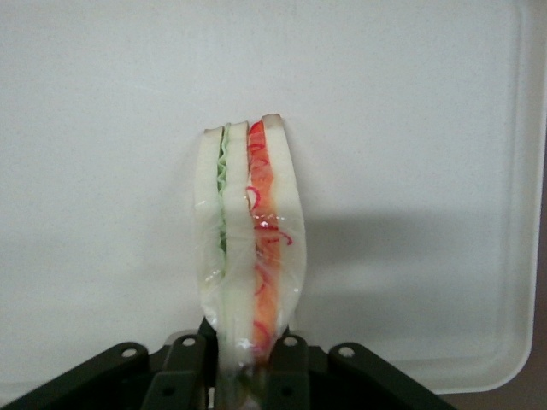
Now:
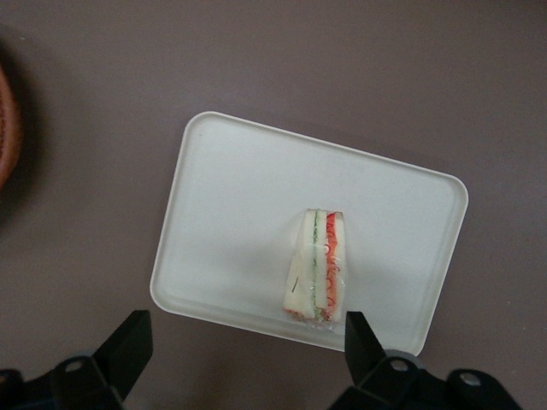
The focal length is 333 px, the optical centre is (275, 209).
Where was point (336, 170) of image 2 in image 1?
[239, 27]
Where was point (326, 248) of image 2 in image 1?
[249, 198]
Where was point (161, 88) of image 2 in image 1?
out of view
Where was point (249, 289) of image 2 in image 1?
[143, 325]
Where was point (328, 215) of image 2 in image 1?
[250, 129]
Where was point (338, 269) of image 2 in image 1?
[286, 239]
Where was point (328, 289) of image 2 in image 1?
[261, 300]
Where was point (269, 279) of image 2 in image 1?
[177, 296]
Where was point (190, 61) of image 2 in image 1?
out of view
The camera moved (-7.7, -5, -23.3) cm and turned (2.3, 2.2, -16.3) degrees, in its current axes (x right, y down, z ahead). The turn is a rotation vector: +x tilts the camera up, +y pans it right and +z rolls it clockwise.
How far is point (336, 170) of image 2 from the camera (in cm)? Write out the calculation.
Match in image 1: (239, 27)
Lens distortion: small
With the camera's turn undone = (239, 27) rotated by (-2.3, -2.2, 16.3) degrees = (277, 39)
Disparity in y = 39 - 170 = -131 px
Pixels from centre = 39 - 209 = -170 px
Depth = (focal length * move down - pixels from centre * move ahead) / disparity = (333 * (-5) - (-170) * (-23.3)) / (-131) = (-1665 - 3961) / (-131) = -5626 / (-131) = 42.9 cm
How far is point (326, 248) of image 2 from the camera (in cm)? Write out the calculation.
Match in image 1: (249, 198)
Lens distortion: small
With the camera's turn undone = (249, 198) rotated by (-2.3, -2.2, 16.3) degrees = (239, 202)
Disparity in x = 239 - 326 = -87 px
Pixels from centre = 239 - 275 = -36 px
Depth = (focal length * move right - pixels from centre * move ahead) / disparity = (333 * (-7.7) - (-36) * (-23.3)) / (-87) = (-2564.1 - 838.8) / (-87) = -3402.9 / (-87) = 39.1 cm
